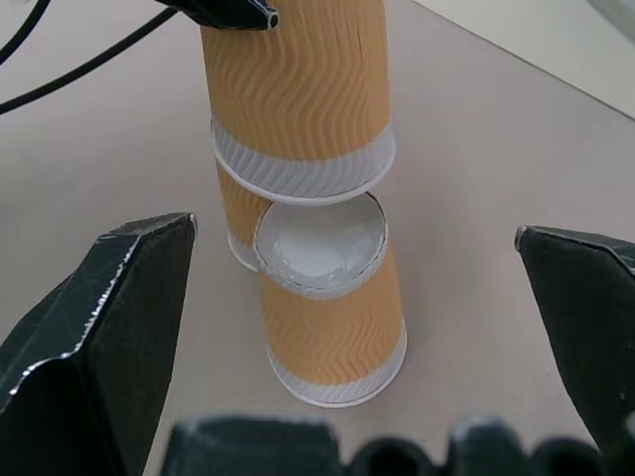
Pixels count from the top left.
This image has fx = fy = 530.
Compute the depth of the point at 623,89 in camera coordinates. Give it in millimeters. about 369 mm
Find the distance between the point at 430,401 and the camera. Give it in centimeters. about 24.5 cm
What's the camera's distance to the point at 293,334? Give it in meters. about 0.219 m
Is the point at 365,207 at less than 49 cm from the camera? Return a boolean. true
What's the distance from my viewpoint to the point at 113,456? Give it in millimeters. about 66 mm
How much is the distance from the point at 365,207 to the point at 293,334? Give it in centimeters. about 6.0 cm
